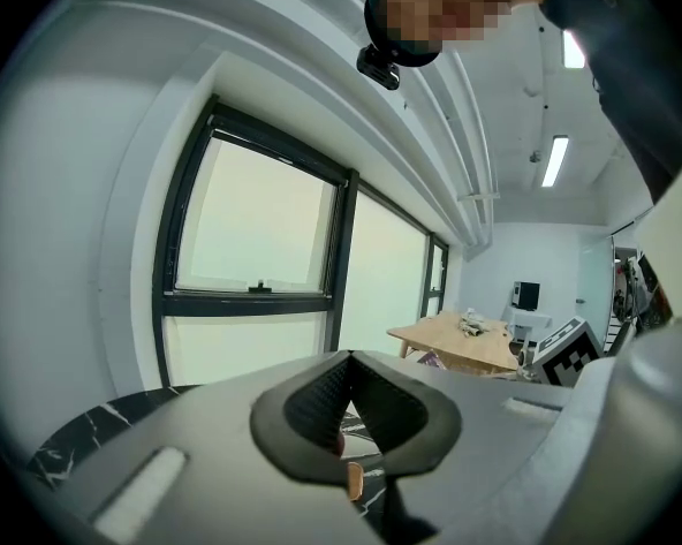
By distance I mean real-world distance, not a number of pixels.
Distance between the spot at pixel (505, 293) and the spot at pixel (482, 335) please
~2.68 m
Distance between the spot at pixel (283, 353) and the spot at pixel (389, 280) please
~1.11 m
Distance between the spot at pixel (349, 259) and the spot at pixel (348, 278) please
~0.13 m
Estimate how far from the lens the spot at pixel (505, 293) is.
~2.58 m
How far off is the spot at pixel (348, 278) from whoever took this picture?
~1.22 m
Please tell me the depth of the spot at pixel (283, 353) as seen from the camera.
~0.95 m
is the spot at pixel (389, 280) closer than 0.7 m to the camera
nope
